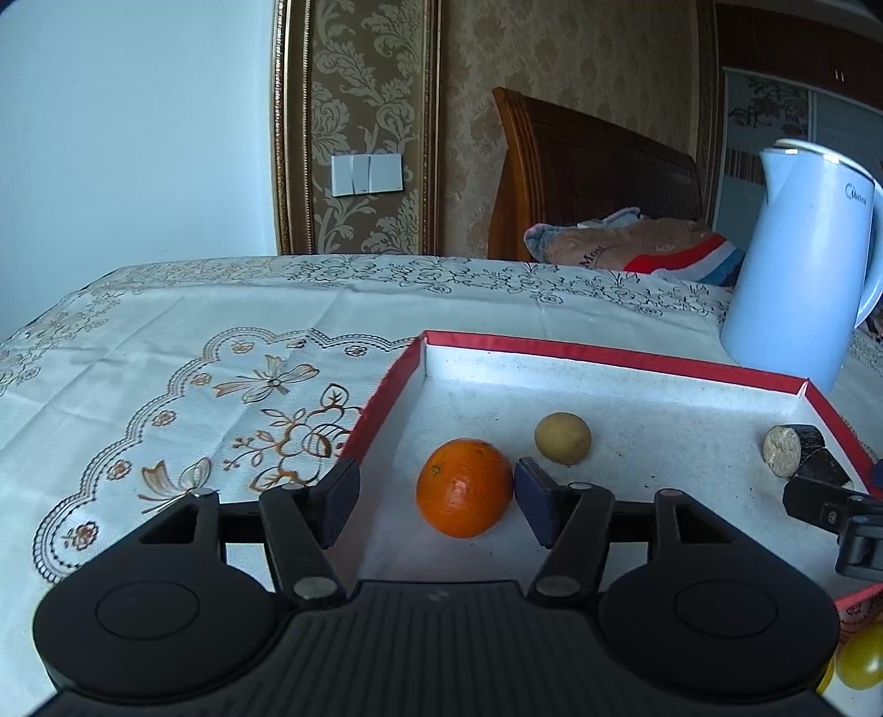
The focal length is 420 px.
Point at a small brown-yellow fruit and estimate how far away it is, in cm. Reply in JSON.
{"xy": [563, 439], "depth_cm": 20.6}
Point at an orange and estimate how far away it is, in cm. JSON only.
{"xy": [465, 488], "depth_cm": 13.7}
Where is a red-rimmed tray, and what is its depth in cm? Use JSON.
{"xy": [607, 356], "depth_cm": 26.3}
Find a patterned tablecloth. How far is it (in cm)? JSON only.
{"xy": [166, 386], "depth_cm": 26.7}
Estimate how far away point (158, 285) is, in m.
0.47
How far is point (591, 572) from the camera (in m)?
0.06
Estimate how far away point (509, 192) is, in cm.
108.7
